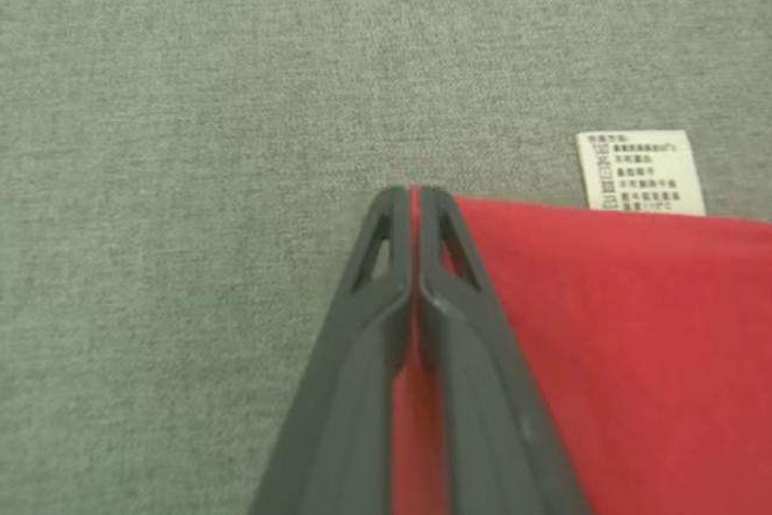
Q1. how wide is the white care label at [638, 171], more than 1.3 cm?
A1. Yes

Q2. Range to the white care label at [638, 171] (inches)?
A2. Somewhere near 4.9 in.

